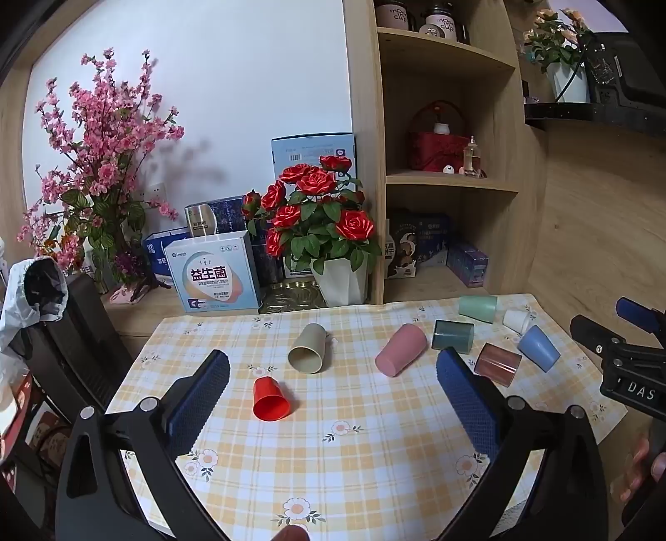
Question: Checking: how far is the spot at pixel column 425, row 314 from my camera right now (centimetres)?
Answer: 66.4 cm

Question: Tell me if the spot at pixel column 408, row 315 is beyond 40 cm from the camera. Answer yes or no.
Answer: Yes

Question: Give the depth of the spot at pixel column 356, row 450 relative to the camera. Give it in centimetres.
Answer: 34.6 cm

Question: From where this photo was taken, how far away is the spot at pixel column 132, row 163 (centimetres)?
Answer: 76.6 cm

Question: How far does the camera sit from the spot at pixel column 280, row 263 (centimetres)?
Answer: 90.6 cm

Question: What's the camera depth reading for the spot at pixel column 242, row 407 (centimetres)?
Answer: 42.8 cm

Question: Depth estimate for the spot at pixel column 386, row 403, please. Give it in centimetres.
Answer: 42.9 cm

